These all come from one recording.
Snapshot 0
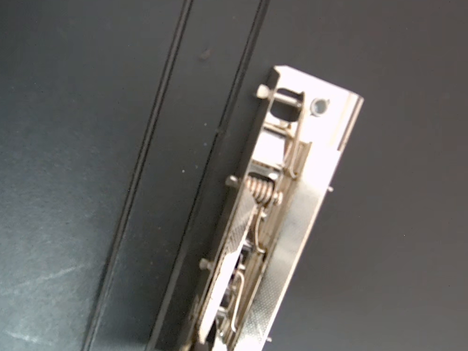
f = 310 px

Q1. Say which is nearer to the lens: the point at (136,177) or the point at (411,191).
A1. the point at (136,177)

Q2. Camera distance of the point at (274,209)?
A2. around 96 mm

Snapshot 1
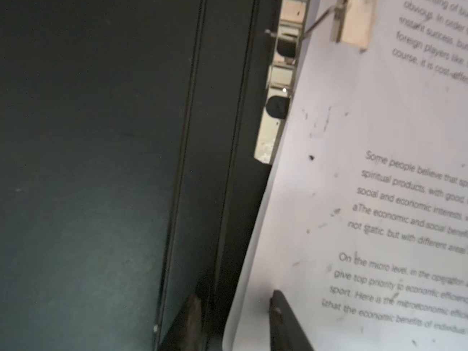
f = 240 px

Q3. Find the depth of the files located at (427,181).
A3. around 101 mm

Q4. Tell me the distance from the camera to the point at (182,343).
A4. around 69 mm

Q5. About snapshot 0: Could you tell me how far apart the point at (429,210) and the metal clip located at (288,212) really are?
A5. around 51 mm

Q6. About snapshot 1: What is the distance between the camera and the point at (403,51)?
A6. around 95 mm

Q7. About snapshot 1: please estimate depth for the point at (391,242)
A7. around 102 mm

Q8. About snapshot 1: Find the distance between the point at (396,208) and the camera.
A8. around 101 mm

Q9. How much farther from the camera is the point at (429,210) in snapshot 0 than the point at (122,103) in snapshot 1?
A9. 23 mm

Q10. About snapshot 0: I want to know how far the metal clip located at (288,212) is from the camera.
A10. around 94 mm

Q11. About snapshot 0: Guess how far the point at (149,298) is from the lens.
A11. around 95 mm

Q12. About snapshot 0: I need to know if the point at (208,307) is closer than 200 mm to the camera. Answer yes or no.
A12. yes

